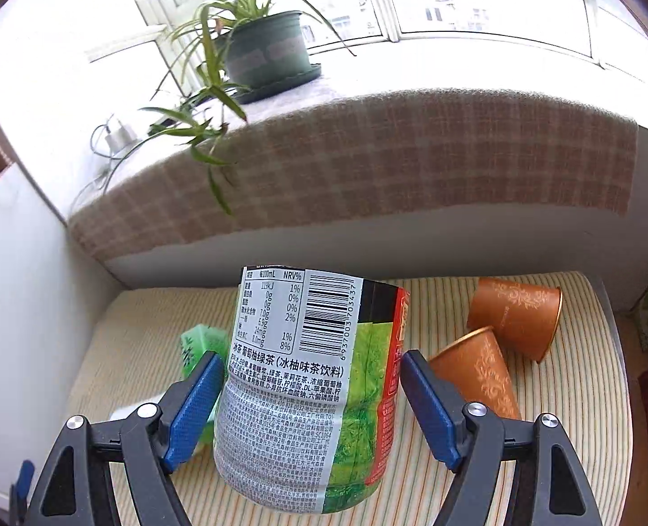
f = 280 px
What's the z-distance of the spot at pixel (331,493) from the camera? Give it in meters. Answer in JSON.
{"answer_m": 0.068}

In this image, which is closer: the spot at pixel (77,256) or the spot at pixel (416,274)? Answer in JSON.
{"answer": "spot at pixel (416,274)"}

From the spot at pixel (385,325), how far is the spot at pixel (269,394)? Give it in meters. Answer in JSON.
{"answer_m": 0.044}

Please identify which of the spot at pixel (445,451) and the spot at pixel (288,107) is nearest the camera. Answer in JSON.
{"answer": "spot at pixel (445,451)"}

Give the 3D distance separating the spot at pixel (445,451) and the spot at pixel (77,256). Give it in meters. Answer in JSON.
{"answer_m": 0.683}

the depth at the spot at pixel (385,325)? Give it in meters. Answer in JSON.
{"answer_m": 0.088}

